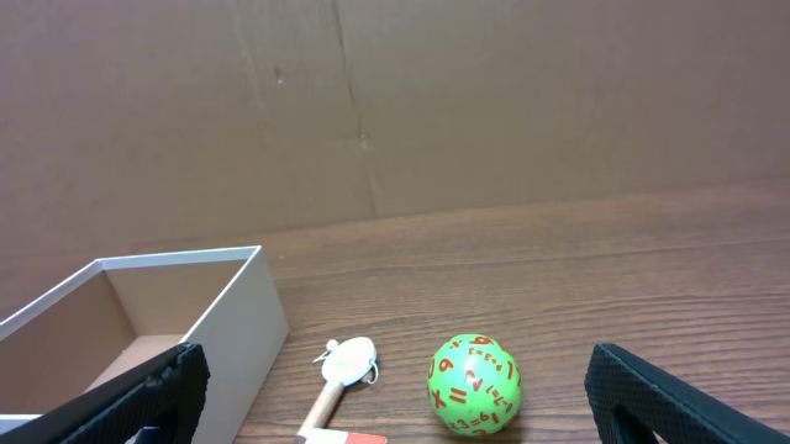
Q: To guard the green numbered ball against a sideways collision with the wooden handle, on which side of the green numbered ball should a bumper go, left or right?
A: left
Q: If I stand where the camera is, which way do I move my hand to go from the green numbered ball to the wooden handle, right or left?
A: left
